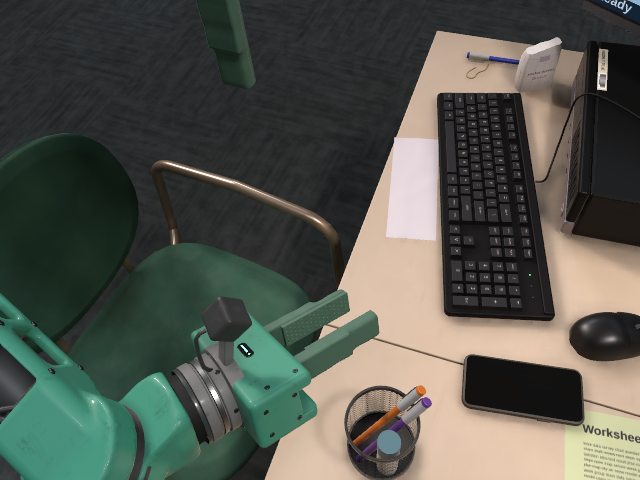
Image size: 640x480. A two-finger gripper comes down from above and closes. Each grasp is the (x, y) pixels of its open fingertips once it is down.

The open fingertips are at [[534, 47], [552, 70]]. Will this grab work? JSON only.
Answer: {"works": true}

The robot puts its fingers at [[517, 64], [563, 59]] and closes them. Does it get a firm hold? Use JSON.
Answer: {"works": true}

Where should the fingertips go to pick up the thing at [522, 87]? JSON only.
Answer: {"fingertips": [[516, 65], [563, 56]]}

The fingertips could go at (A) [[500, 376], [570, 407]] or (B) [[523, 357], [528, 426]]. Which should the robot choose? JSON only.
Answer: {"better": "B", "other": "too_narrow"}

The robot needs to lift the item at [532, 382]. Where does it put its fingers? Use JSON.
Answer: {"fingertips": [[520, 357], [527, 424]]}

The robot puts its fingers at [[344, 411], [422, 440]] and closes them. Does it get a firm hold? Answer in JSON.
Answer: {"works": true}

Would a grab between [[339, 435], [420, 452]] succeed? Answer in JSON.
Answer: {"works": true}

